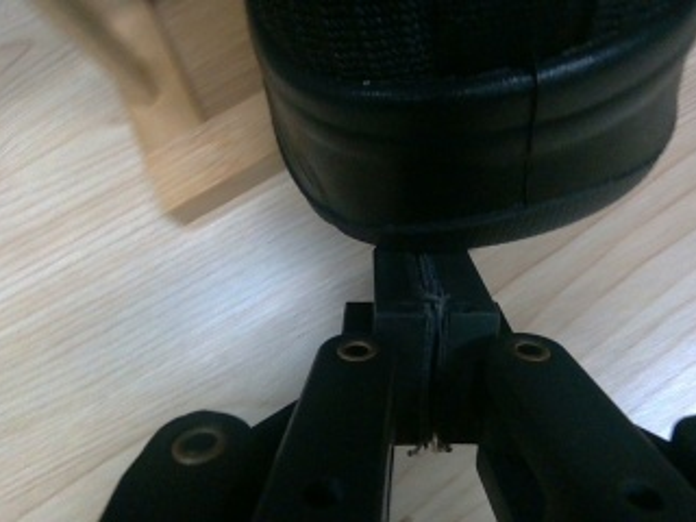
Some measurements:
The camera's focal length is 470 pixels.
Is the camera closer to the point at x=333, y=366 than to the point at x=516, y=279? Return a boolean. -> True
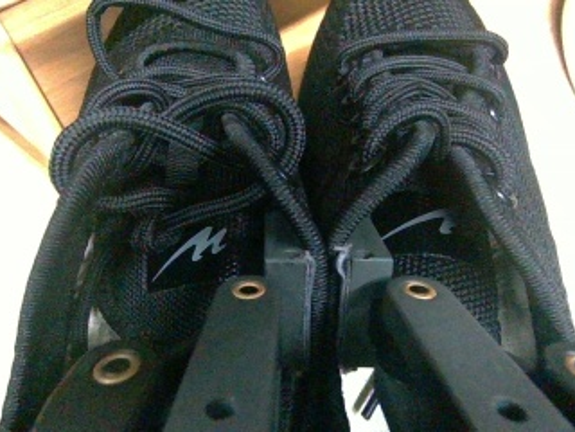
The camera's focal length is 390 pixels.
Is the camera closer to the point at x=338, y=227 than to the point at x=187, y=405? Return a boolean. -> False
